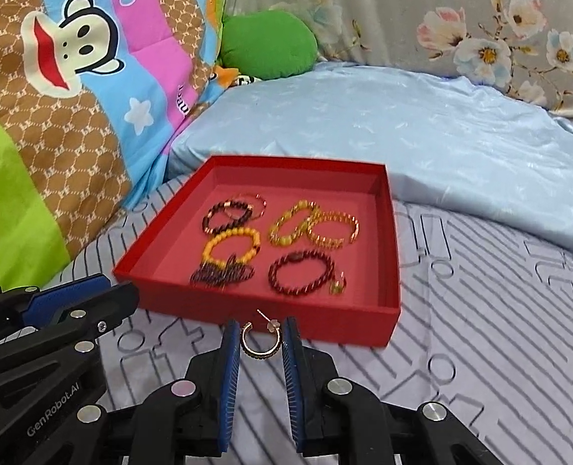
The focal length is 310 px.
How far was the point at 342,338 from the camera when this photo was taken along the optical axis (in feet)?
0.75

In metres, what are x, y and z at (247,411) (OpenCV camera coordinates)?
(-0.026, 0.126, 0.192)

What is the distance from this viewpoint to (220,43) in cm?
83.7

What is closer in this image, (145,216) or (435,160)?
(145,216)

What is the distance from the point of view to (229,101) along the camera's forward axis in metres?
0.69

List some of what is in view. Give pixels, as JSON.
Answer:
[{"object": "matching gold hoop earring", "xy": [246, 342]}]

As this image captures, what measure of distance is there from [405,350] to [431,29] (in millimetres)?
1057

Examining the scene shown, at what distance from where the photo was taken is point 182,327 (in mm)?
253

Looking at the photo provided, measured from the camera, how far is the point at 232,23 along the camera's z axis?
0.85m

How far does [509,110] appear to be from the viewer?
0.73 meters

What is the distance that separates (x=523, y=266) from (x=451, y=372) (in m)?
0.19

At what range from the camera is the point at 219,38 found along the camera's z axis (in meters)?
0.80

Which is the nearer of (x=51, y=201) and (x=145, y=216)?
(x=51, y=201)

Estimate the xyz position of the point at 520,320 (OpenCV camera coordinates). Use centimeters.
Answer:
(23.5, 8.1, 23.3)

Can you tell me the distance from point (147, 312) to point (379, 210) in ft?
0.94

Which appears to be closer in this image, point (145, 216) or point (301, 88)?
point (145, 216)

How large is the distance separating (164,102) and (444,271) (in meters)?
0.50

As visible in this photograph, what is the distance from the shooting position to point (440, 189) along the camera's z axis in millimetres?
373
